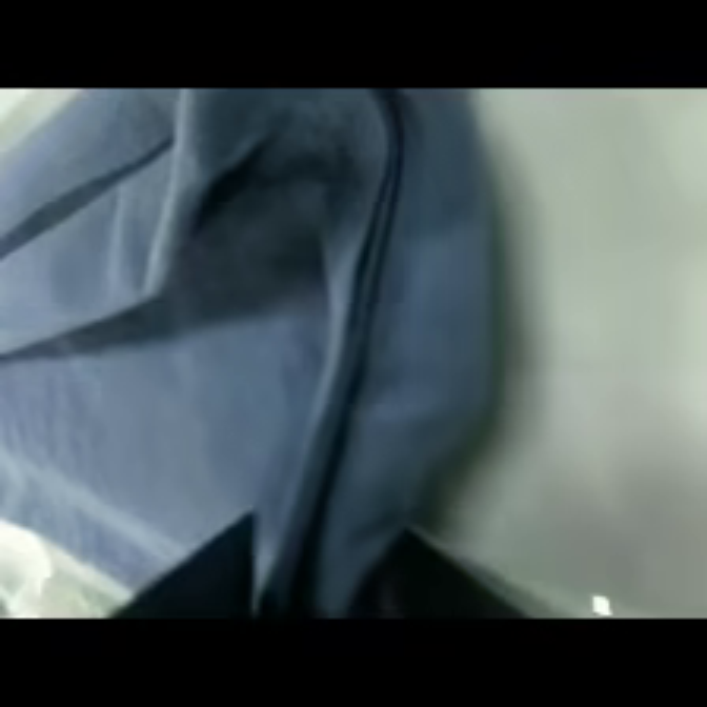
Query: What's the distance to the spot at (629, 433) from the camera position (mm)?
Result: 122 mm
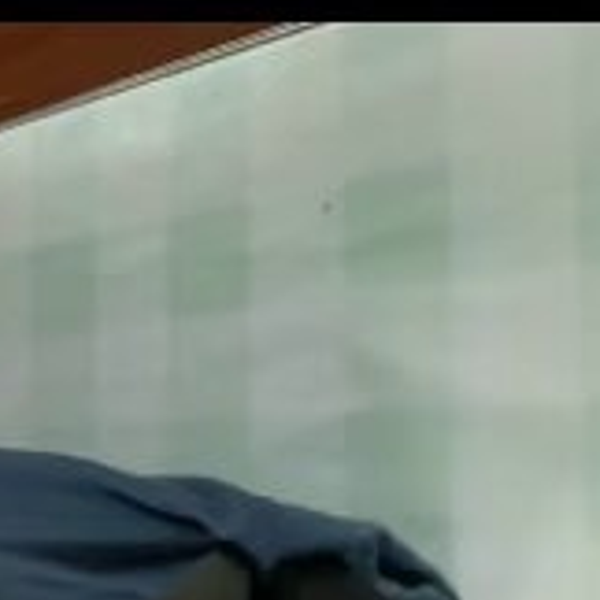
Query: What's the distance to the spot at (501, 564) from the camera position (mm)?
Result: 259 mm
